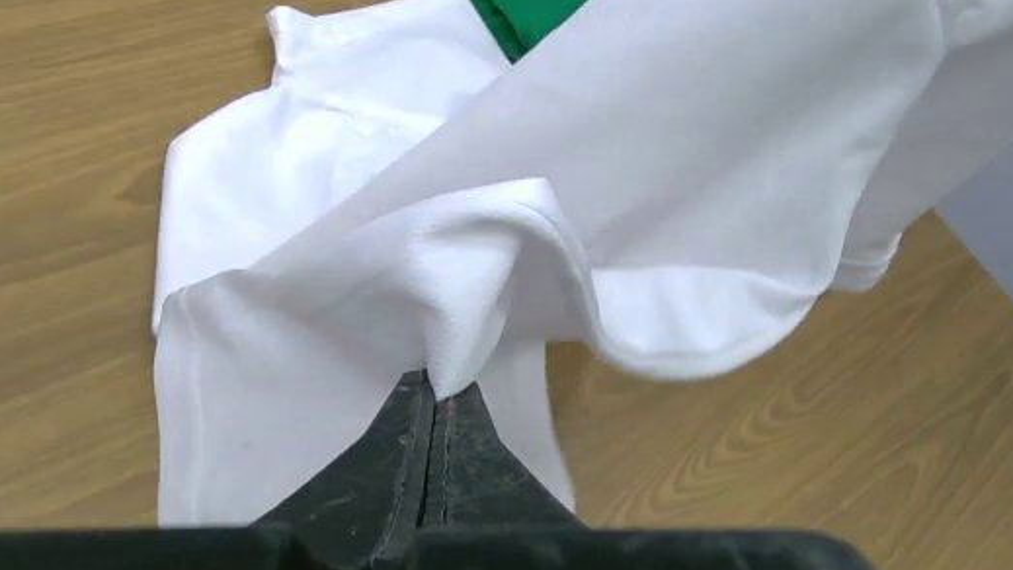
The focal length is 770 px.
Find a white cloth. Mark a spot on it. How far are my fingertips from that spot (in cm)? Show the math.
Where the fingertips would meet: pixel (441, 389), depth ~ 14.9 cm
White cloth: pixel (859, 20), depth ~ 17.0 cm
Forward = object depth - fingertip depth = 17.0 - 14.9 = 2.1 cm
Right of the fingertips ~ 9.3 cm
Down from the fingertips ~ -8.0 cm
Total distance = sqrt(forward**2 + right**2 + down**2) = sqrt(2.1**2 + 9.3**2 + (-8.0)**2) = 12.4 cm
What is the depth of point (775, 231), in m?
0.196
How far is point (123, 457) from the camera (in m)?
0.337
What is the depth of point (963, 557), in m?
0.453
